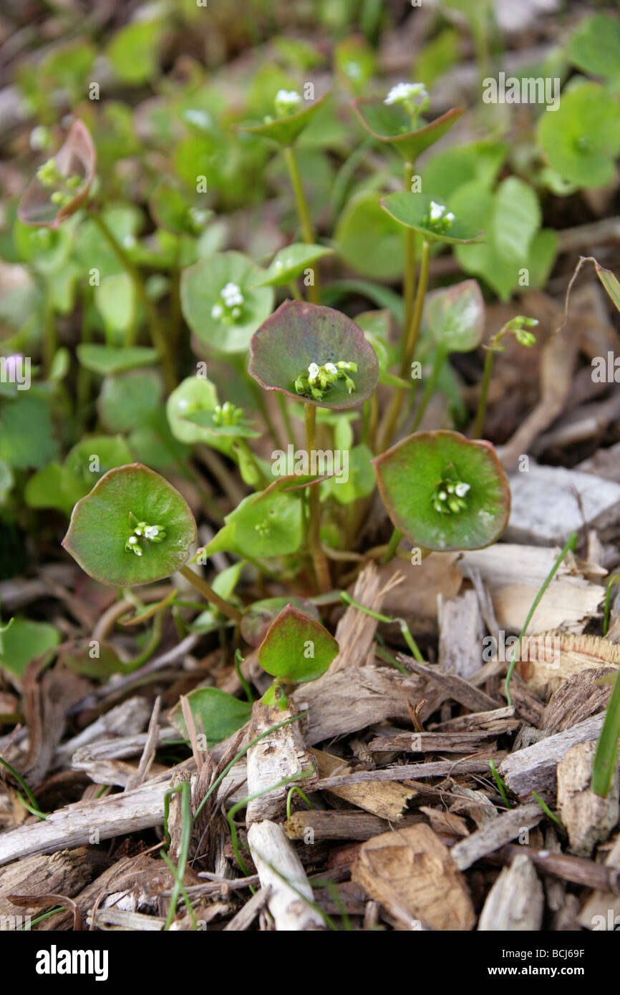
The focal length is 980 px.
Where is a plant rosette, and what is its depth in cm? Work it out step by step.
Position in the image: (444, 490)
Edges: (377, 456), (507, 522)
Apparent span = sqrt((507 - 377)**2 + (522 - 456)**2) = 146 px
Physical span ~ 3.2 cm
Distance = focal length * physical span / apparent span = 980 * 3.2 / 146 = 21.5 cm
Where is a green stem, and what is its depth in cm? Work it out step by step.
Position in the image: (407, 349)
Edges: (385, 449), (429, 244)
Apparent span = sqrt((429 - 385)**2 + (449 - 244)**2) = 210 px
Physical span ~ 5.6 cm
Distance = focal length * physical span / apparent span = 980 * 5.6 / 210 = 26.1 cm
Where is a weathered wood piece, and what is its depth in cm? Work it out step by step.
Position in the image: (415, 880)
Edges: (364, 843), (472, 925)
Apparent span = sqrt((472 - 364)**2 + (925 - 843)**2) = 136 px
Physical span ~ 2.8 cm
Distance = focal length * physical span / apparent span = 980 * 2.8 / 136 = 20.2 cm
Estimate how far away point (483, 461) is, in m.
0.212
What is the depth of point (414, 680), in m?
0.235
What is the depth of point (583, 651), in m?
0.232
